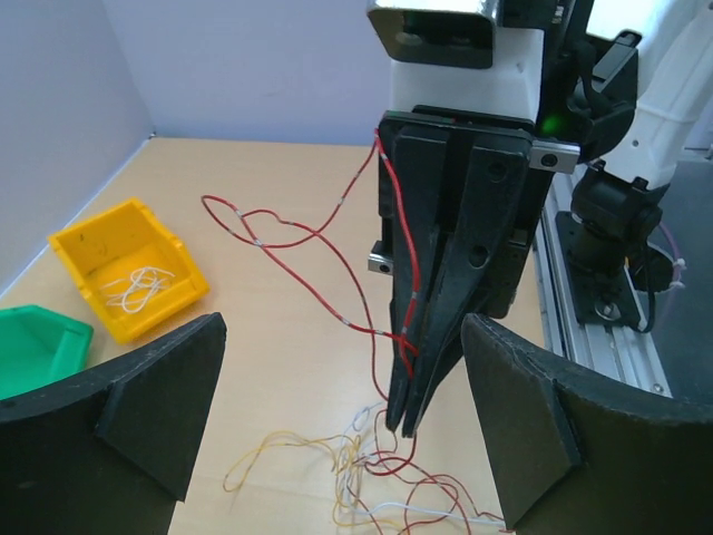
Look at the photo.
camera proximity the surface at (675, 73) vs the surface at (89, 19) = the surface at (675, 73)
depth of the surface at (635, 260) = 54 centimetres
distance from the surface at (523, 311) to the surface at (344, 84) = 50 centimetres
